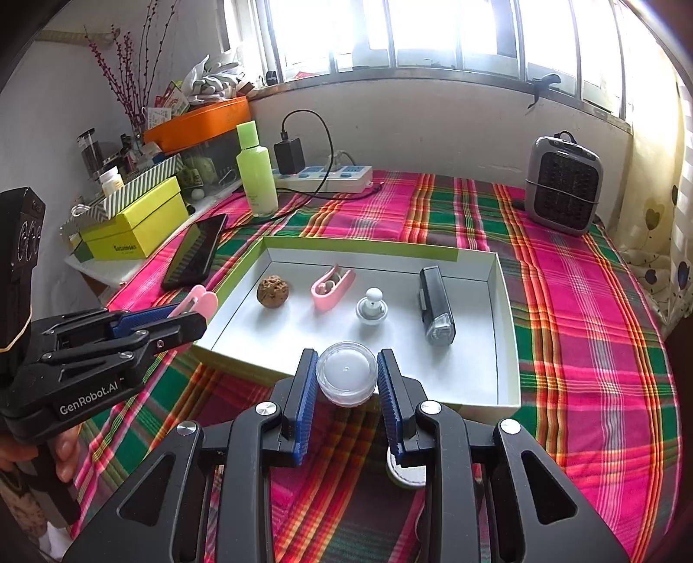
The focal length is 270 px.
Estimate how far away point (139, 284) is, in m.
0.319
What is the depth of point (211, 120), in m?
0.427
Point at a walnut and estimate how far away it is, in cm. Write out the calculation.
Position in the image: (273, 291)
Endpoints: (269, 308), (276, 275)
Size in pixels = √((276 - 269)² + (308 - 275)²) = 34 px
Actual size ≈ 3.1 cm
Depth = focal length × actual size / size in pixels = 270 × 3.1 / 34 = 24.6 cm
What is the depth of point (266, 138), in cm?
60.1
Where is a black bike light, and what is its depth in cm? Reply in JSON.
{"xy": [436, 305], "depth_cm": 19.0}
